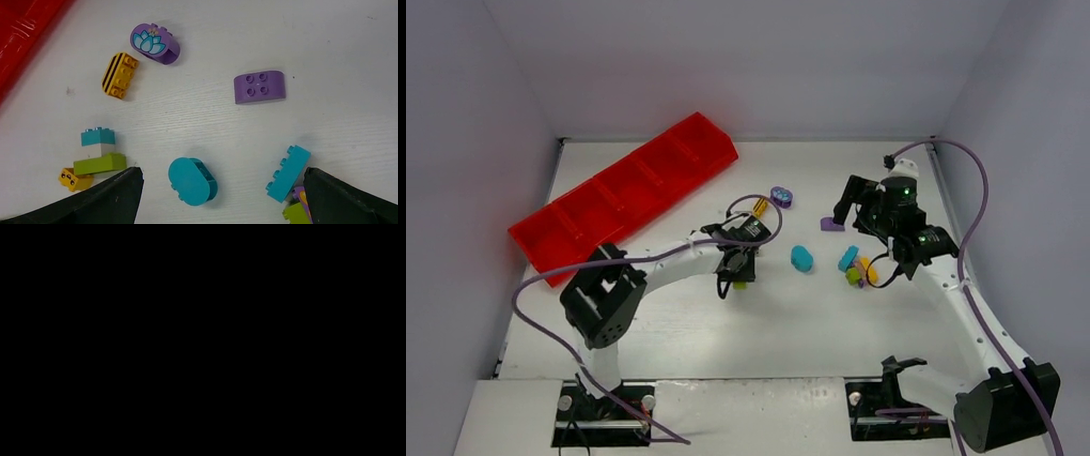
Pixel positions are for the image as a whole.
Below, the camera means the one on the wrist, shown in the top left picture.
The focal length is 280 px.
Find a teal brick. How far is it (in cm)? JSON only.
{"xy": [287, 172], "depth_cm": 30.1}
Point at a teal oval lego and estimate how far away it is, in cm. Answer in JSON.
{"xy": [192, 180], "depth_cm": 33.0}
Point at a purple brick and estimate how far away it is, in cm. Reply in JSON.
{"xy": [259, 86], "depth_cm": 33.1}
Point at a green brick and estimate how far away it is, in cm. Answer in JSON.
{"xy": [298, 218], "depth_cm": 29.4}
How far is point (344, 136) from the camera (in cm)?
31.6
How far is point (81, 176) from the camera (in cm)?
38.5
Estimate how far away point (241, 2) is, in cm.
37.0
